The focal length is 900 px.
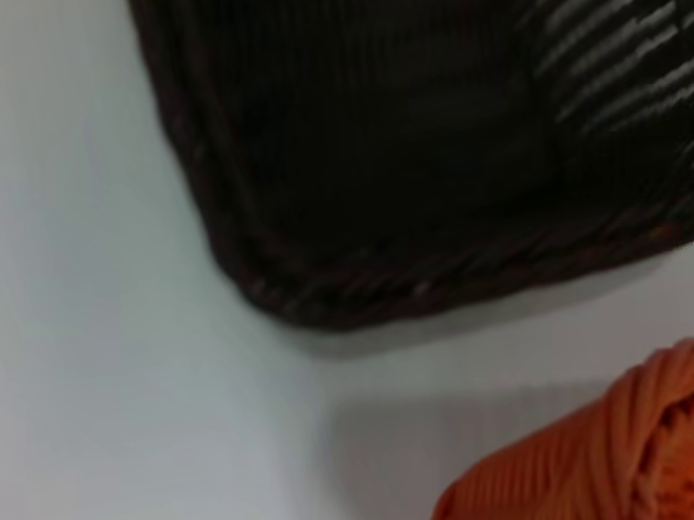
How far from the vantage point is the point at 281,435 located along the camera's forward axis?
1.078 feet

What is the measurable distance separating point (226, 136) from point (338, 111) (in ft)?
0.40

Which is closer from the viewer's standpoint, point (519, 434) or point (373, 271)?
point (373, 271)

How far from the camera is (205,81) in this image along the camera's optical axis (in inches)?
9.61

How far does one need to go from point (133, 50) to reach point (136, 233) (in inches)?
2.80

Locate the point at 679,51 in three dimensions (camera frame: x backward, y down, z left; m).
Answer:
(-0.339, -0.077, -0.122)

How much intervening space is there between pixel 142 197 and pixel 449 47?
0.471 feet

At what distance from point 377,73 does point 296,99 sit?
1.45 inches

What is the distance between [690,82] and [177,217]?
194 millimetres

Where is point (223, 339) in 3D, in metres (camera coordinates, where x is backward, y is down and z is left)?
(-0.328, 0.029, 0.045)

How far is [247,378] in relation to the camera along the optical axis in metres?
0.33

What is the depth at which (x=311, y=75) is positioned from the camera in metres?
0.36

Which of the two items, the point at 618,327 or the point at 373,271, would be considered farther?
the point at 618,327

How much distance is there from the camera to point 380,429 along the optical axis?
0.34 metres

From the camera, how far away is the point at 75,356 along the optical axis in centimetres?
31.0

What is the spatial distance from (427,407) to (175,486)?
0.10 m

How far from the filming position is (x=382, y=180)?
35.8 centimetres

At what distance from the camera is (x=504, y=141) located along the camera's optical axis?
0.38 metres

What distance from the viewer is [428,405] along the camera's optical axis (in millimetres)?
350

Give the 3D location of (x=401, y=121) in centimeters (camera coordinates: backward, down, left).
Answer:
(-36.5, -5.6, -2.2)

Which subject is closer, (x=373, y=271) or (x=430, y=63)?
(x=373, y=271)
